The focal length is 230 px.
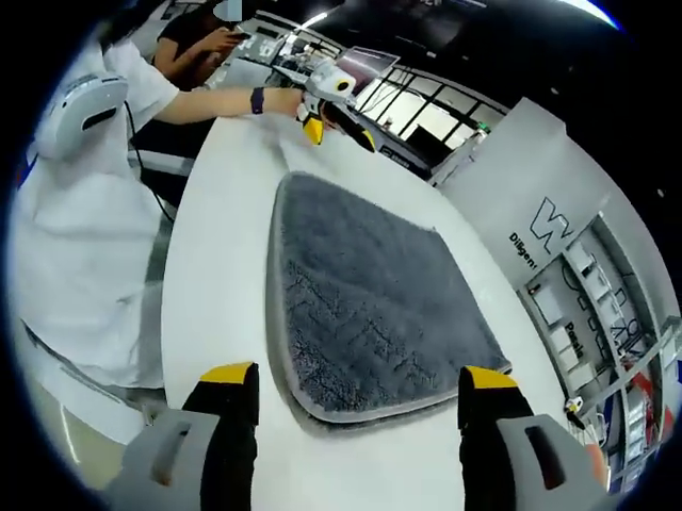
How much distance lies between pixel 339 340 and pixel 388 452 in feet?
0.341

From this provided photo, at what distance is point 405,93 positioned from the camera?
13.190 feet

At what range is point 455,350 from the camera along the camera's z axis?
0.259 m

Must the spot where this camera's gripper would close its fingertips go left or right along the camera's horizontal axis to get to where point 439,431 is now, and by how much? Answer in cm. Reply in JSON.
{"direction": "right", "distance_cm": 7.2}

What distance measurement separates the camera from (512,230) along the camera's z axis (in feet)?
7.291

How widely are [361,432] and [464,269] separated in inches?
18.77

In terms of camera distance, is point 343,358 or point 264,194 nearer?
point 343,358

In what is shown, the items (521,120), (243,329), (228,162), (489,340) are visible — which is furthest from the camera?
(521,120)

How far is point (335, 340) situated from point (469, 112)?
4558 mm

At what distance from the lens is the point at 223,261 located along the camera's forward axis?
0.164m

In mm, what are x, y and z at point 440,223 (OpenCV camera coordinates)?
(275, -139, 677)

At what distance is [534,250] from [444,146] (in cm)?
232.6

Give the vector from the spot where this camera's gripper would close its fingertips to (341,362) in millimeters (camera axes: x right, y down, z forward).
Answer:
(-21, 17, 30)

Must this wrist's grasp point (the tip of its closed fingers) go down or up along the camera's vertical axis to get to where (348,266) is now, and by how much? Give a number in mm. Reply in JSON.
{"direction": "up", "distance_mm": 55}

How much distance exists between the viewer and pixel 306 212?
0.862 ft

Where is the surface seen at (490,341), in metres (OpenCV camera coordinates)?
(0.238, 0.132, 0.328)

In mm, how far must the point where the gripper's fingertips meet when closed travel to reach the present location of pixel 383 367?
61

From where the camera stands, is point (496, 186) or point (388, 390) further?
point (496, 186)

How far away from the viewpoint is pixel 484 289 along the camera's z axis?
0.540 m

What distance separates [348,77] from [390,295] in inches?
15.35

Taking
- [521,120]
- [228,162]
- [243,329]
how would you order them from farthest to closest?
[521,120] > [228,162] > [243,329]

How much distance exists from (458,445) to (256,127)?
2.039ft

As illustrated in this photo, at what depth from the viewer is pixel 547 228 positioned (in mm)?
1875

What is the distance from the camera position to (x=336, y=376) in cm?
14.7

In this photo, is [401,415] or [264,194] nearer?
[401,415]

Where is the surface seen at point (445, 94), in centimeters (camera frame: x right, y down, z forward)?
(185.3, -350.6, 330.5)

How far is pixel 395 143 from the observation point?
7.352 feet
